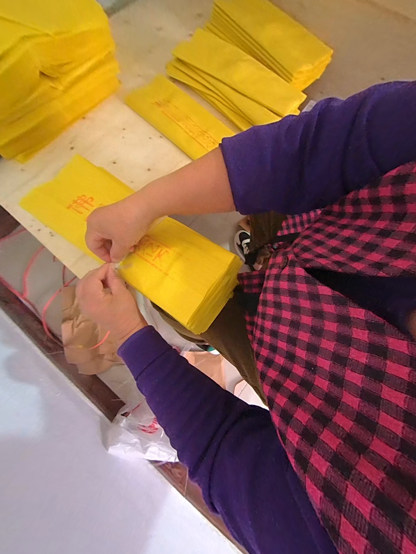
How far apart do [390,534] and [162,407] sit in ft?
0.763

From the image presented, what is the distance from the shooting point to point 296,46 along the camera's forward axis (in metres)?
0.518

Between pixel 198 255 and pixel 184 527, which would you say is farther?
pixel 184 527

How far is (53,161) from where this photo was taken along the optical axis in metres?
0.498

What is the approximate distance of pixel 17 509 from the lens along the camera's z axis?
0.336 metres

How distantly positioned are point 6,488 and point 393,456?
59.7cm

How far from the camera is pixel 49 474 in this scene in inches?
16.01

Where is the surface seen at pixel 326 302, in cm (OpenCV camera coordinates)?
(10.3, 2.2, 16.9)

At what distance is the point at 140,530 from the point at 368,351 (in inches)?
24.58

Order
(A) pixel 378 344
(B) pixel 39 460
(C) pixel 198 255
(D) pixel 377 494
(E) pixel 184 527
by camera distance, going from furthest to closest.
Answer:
1. (E) pixel 184 527
2. (B) pixel 39 460
3. (C) pixel 198 255
4. (A) pixel 378 344
5. (D) pixel 377 494

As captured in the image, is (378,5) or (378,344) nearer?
(378,344)

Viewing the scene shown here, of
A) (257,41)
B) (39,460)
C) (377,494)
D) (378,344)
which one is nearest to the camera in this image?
(377,494)

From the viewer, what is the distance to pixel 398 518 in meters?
0.092

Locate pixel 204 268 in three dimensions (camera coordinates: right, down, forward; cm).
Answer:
(-0.5, -1.3, 28.3)

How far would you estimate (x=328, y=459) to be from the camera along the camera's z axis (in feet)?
0.399

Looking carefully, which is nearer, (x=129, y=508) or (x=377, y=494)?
(x=377, y=494)

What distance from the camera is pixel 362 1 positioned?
0.501 metres

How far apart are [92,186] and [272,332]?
1.274ft

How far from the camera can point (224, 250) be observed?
291mm

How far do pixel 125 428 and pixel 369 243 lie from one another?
2.394ft

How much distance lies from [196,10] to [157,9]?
132 millimetres

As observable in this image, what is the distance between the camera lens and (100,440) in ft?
1.738

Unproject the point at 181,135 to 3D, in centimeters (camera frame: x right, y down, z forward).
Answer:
(-6.8, -36.5, 50.0)
